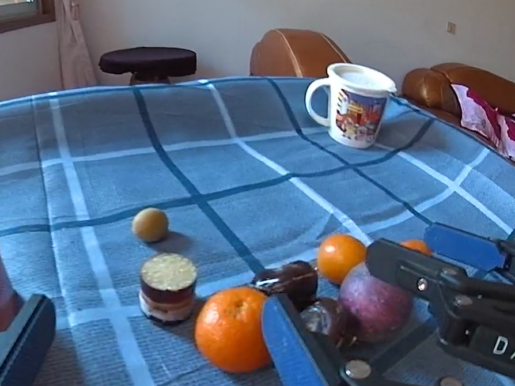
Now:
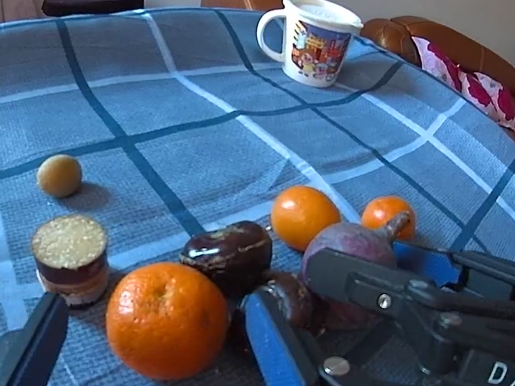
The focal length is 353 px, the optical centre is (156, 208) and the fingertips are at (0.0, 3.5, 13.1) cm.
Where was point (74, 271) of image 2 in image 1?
[174, 292]
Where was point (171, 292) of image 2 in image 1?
[246, 306]
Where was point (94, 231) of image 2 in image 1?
[188, 266]
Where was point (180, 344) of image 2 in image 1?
[251, 346]
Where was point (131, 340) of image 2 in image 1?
[215, 343]
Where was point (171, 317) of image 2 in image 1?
[245, 325]
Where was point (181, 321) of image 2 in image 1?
[252, 328]
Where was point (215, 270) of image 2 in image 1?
[275, 293]
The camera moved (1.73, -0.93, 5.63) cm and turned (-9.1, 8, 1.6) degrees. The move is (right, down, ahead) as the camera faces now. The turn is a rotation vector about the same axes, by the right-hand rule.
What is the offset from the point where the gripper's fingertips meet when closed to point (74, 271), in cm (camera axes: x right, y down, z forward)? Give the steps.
In image 1: (174, 292)
Lens distortion: too large to triangulate
Depth ≈ 13.9 cm
Right of the camera ≈ -3.4 cm
Down from the camera ≈ 2.5 cm
Offset = (right, down, depth) - fingertips = (-3.4, 2.5, 13.9) - (0.0, 3.5, 13.1) = (-3.4, -1.0, 0.8) cm
Would closing now pinch that exact spot? maybe
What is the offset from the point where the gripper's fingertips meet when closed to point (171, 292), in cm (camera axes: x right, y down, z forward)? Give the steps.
In image 1: (246, 306)
Lens distortion: too large to triangulate
Depth ≈ 12.4 cm
Right of the camera = (x - centre x) · depth / focal length = (171 - 156) · 12.4 / 353 = 0.5 cm
Down from the camera = (y - centre y) · depth / focal length = (292 - 208) · 12.4 / 353 = 3.0 cm
Offset = (right, down, depth) - fingertips = (0.5, 3.0, 12.4) - (0.0, 3.5, 13.1) = (0.5, -0.5, -0.7) cm
Would closing now pinch that exact spot? yes
